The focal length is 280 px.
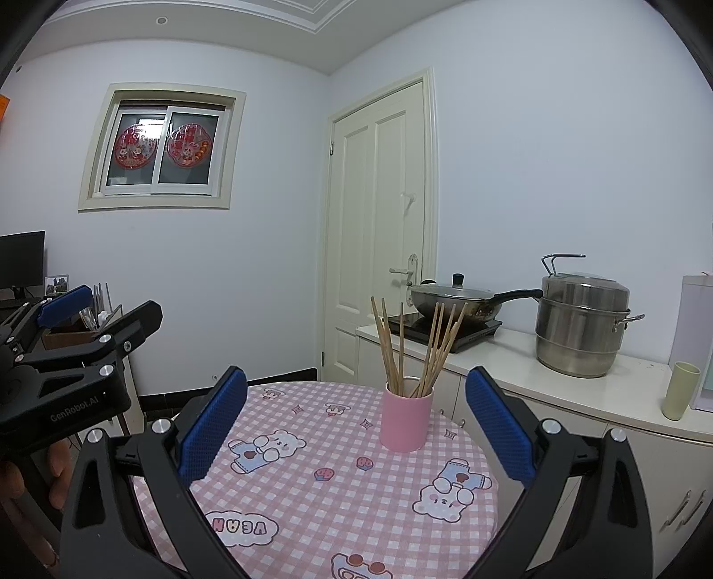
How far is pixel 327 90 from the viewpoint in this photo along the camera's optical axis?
1.804m

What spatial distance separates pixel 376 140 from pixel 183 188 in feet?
4.062

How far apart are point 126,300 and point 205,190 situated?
2.794ft

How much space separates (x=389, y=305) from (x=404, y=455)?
43.27 inches

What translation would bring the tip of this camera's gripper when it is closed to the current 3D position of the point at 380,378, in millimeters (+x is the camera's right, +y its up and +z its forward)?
(76, -232, 679)

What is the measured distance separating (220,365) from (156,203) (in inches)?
43.76

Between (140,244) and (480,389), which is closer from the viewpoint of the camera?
(480,389)

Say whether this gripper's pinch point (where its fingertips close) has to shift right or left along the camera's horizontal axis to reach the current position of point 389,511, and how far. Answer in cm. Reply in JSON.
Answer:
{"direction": "right", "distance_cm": 4.3}

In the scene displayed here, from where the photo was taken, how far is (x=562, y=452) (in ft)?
0.167

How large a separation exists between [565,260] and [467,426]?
0.658 m

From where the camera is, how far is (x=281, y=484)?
0.303 meters

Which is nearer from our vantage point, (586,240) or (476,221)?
(586,240)

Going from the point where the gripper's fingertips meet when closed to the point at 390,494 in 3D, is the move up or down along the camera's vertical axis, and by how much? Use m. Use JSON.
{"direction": "down", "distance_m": 0.238}

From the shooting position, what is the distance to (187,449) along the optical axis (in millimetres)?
58

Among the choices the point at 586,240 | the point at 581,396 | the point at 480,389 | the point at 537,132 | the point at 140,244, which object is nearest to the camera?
the point at 480,389

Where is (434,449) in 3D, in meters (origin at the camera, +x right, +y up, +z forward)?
(0.134, -0.267, 0.395)

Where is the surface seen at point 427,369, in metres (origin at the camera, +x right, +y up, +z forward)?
(0.119, -0.131, 0.434)

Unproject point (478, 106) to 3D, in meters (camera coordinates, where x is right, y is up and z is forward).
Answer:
(0.550, 0.820, 0.933)

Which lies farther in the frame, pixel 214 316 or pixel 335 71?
pixel 335 71

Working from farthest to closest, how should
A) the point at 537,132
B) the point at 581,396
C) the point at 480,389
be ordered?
1. the point at 537,132
2. the point at 581,396
3. the point at 480,389

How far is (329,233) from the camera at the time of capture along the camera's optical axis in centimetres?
187.7

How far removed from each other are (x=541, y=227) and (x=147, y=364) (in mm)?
2136

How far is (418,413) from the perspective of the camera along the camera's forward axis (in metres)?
0.381

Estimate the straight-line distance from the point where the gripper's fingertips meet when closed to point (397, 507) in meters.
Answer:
0.286

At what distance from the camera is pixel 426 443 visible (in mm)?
412

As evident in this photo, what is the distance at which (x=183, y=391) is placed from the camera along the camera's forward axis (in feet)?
4.800

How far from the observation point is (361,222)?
161.2 centimetres
